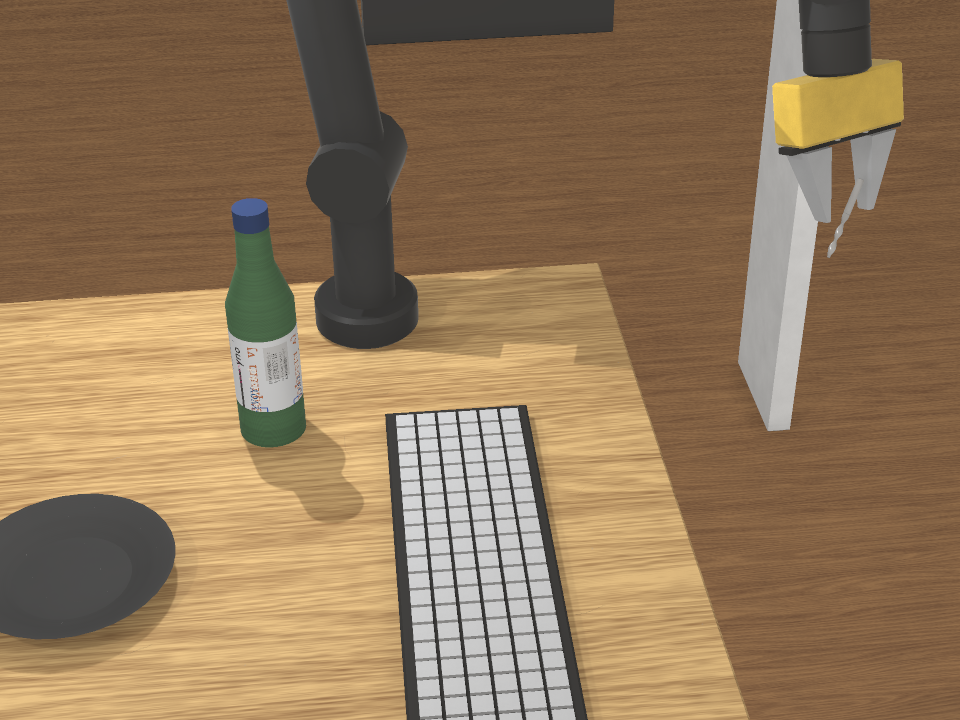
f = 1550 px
distance from the plate @ <79, 564> to the bottle @ <263, 335> is roughly 0.24 m
In this image, the depth of the keyboard @ <477, 570> is roughly 1.24 m.
From the lens, the plate @ <79, 564> is about 1.27 m away.
The distance between the lens and point <923, 537> is 2.65 m.
The bottle @ <263, 335> is at a depth of 1.33 m.
Of point <520, 413> and point <445, 605>, the more distant from the viewpoint is point <520, 413>.
